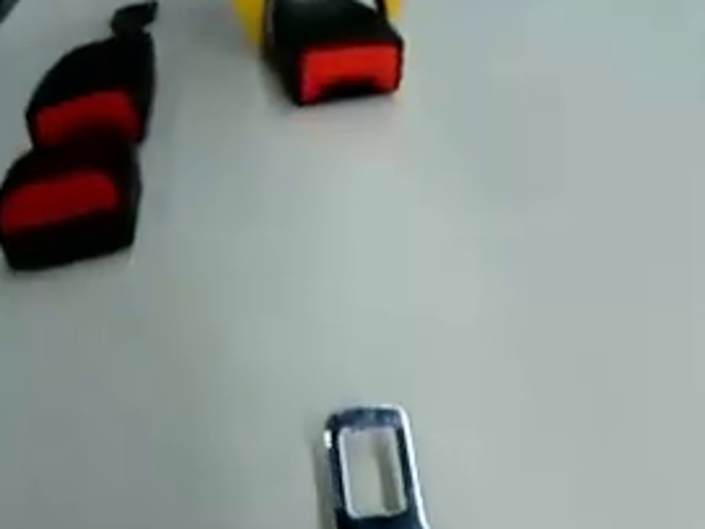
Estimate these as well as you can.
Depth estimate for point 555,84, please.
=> About 273 millimetres.
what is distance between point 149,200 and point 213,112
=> 57 millimetres or so.
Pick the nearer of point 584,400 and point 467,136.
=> Point 584,400, by the look of it.
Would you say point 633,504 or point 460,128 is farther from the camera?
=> It would be point 460,128.
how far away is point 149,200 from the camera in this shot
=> It's roughly 201 millimetres from the lens.
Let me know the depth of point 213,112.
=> The depth is 235 millimetres.
